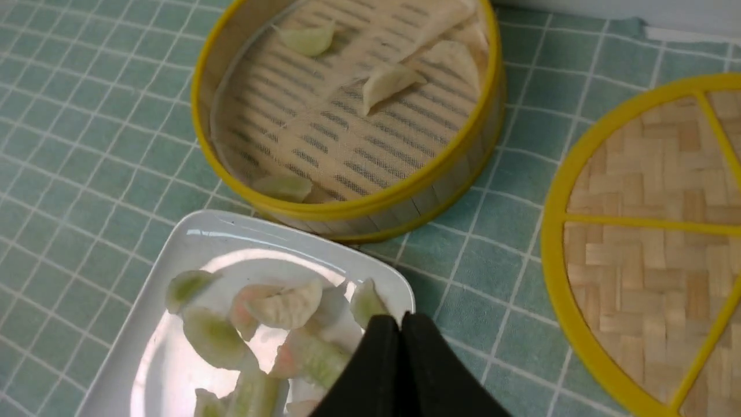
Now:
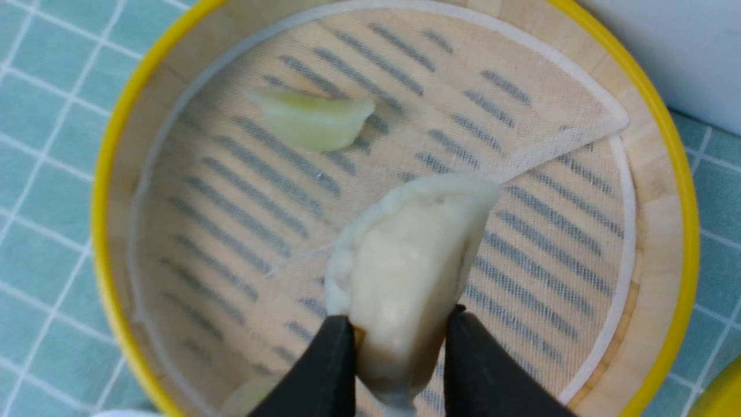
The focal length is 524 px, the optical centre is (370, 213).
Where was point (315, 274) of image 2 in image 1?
[310, 122]
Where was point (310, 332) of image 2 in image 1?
[306, 154]
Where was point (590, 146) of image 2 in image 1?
[461, 27]
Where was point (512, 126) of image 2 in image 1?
[418, 27]
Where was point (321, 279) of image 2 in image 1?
[313, 125]
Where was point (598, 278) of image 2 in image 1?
[472, 99]
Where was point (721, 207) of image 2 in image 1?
[566, 64]
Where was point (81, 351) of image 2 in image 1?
[183, 181]
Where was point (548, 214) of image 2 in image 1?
[441, 70]
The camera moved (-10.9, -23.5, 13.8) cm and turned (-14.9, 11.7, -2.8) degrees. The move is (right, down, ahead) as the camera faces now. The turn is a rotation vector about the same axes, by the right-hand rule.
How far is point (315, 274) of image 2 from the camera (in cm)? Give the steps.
Same point in image 1: (310, 122)
Lens distortion: small
Corrected for the turn = (310, 122) rotated by (14.9, -11.7, 2.8) degrees = (195, -44)
Parallax in y = -44 - 274 = -318 px
Pixels from centre = -44 - 213 = -257 px
Depth = (focal length * move down - pixels from centre * move ahead) / parallax = (524 * (-23.5) - (-257) * 13.8) / (-318) = (-12314 - (-3546.6)) / (-318) = -8767.4 / (-318) = 27.6 cm
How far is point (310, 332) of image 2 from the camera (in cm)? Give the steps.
Same point in image 1: (306, 154)
Lens distortion: small
Corrected for the turn = (306, 154) rotated by (14.9, -11.7, 2.8) degrees = (191, -5)
Parallax in y = -5 - 332 = -337 px
Pixels from centre = -5 - 213 = -218 px
Depth = (focal length * move down - pixels from centre * move ahead) / parallax = (524 * (-23.5) - (-218) * 13.8) / (-337) = (-12314 - (-3008.4)) / (-337) = -9305.6 / (-337) = 27.6 cm
